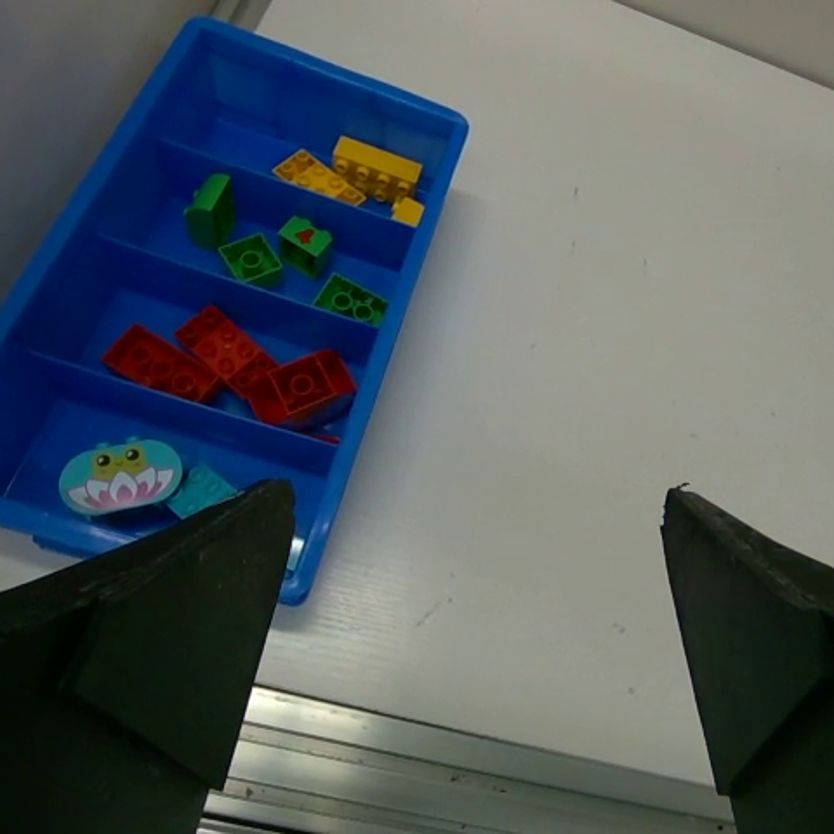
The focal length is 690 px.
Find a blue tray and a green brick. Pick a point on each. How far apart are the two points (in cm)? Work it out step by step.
Blue tray: pixel (233, 99), depth ≈ 49.8 cm
Green brick: pixel (341, 296), depth ≈ 46.4 cm
Gap across the image ≈ 17.6 cm
Depth gap = 49.8 − 46.4 = 3.4 cm
Straight-line distance = √(gap across the image² + depth gap²) = √(17.6² + 3.4²) = 17.9 cm
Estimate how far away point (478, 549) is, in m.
0.45
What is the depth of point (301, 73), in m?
0.46
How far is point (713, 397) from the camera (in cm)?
54.3
